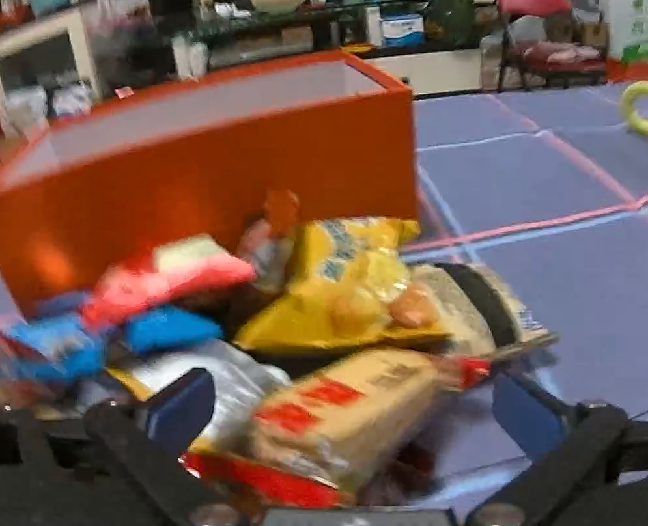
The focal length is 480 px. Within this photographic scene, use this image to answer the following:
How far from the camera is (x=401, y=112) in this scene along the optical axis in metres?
0.262

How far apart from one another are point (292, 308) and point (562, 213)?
225 mm

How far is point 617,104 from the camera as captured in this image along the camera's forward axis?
519 mm

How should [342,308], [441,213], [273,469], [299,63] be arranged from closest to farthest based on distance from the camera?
[273,469], [342,308], [441,213], [299,63]

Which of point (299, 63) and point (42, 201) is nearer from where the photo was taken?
point (42, 201)

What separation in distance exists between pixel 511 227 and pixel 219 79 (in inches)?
10.79

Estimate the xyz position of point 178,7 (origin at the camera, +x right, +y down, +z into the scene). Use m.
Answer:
(-0.579, -0.982, 1.637)

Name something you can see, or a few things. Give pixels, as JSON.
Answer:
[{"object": "tan wafer pack", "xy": [345, 411]}]

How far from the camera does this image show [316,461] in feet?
0.436

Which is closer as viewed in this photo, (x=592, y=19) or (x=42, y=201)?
(x=42, y=201)

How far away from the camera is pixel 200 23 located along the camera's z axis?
1522 mm

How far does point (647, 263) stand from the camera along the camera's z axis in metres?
0.260

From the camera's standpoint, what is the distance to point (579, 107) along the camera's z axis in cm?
52.0

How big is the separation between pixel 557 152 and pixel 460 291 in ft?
0.864

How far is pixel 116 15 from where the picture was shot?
1.482 m

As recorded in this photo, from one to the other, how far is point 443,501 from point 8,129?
1.983 meters

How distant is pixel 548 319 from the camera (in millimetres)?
239

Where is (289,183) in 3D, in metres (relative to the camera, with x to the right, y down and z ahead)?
(-0.020, -0.046, 0.278)
